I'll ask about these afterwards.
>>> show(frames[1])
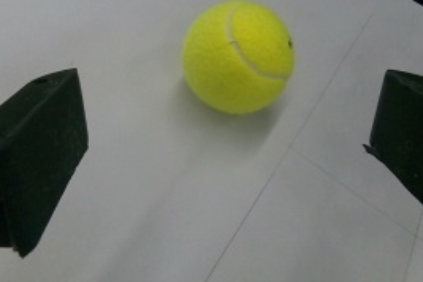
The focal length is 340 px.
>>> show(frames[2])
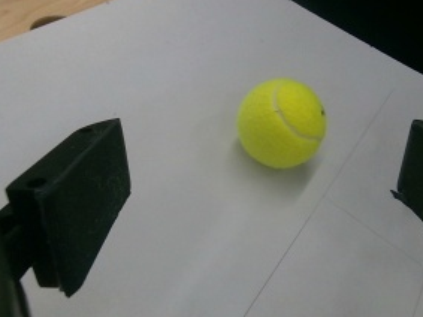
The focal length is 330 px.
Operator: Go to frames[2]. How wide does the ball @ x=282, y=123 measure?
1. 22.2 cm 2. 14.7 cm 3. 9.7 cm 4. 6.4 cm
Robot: 4.
